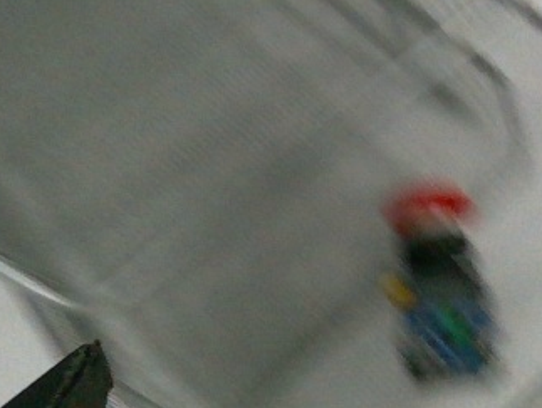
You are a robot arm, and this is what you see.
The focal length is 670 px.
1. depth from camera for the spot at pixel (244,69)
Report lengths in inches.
The distance between the lens and the spot at pixel (244,69) is 19.9 in.
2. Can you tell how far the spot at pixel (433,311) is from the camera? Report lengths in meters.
The camera is separated from the spot at pixel (433,311) by 0.338 m.
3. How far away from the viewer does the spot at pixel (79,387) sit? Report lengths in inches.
The distance from the camera to the spot at pixel (79,387) is 3.6 in.
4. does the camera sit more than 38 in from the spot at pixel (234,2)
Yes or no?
no
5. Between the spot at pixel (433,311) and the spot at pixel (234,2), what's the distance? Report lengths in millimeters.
The estimated distance from the spot at pixel (234,2) to the spot at pixel (433,311) is 319 mm.
